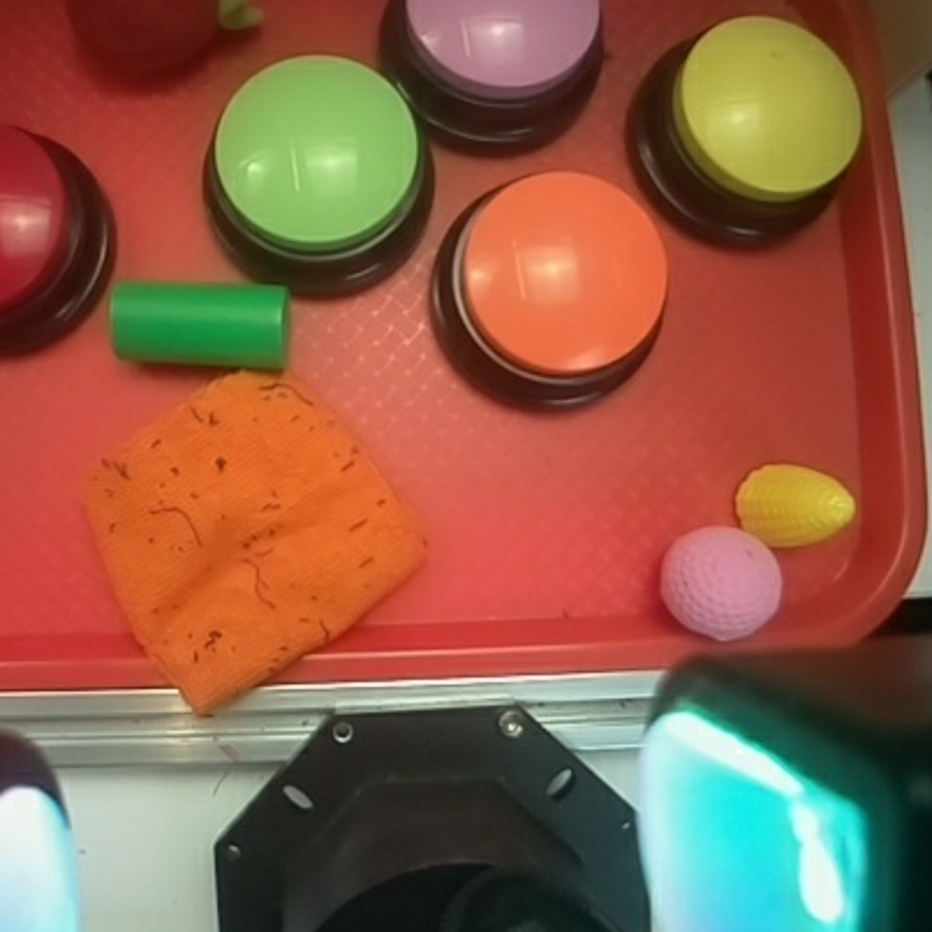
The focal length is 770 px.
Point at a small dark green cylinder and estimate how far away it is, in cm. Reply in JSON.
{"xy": [202, 324], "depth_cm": 26.2}
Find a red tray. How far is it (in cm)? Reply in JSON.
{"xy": [588, 519], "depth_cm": 29.2}
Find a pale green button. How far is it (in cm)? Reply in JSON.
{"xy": [320, 160], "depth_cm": 26.0}
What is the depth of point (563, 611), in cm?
29.1
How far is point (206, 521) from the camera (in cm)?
26.4
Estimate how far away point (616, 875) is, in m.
0.265
